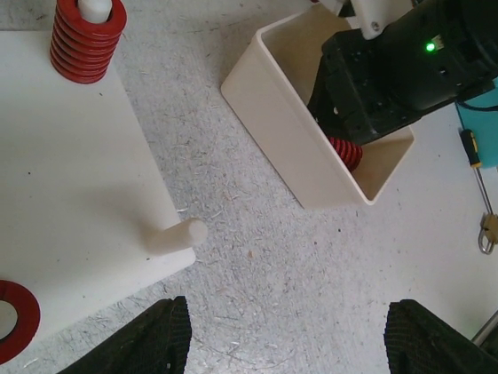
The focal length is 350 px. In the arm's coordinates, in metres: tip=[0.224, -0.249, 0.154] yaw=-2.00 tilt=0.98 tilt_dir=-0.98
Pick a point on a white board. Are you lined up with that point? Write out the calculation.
White board: pixel (72, 176)
Spot straight below the gripper: (140, 320)
Gap right in the image ~ -0.052 m
Gap up in the image ~ 0.074 m
Image right, in the arm's axes = (cos(yaw), sin(yaw)) = (cos(-2.00), sin(-2.00)) = (-0.416, -0.909)
Image up, in the arm's axes = (-sin(yaw), cos(yaw)) = (0.909, -0.416)
Move = gap right * image right + gap up * image up = -0.052 * (-0.416, -0.909) + 0.074 * (0.909, -0.416) = (0.089, 0.016) m
New position = tip + move = (0.224, -0.249) + (0.089, 0.016) = (0.313, -0.233) m
Distance to move = sqrt(0.089**2 + 0.016**2) = 0.090 m
Lined up (within 0.02 m)? 0.090 >= 0.02, so no
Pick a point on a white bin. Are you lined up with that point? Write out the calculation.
White bin: pixel (266, 140)
Spot straight below the gripper: (140, 320)
Gap right in the image ~ 0.075 m
Gap up in the image ~ 0.137 m
Image right, in the arm's axes = (cos(yaw), sin(yaw)) = (cos(-2.00), sin(-2.00)) = (-0.416, -0.909)
Image up, in the arm's axes = (-sin(yaw), cos(yaw)) = (0.909, -0.416)
Move = gap right * image right + gap up * image up = 0.075 * (-0.416, -0.909) + 0.137 * (0.909, -0.416) = (0.093, -0.125) m
New position = tip + move = (0.224, -0.249) + (0.093, -0.125) = (0.317, -0.374) m
Distance to move = sqrt(0.093**2 + (-0.125)**2) = 0.156 m
Lined up (within 0.02 m)? 0.156 >= 0.02, so no
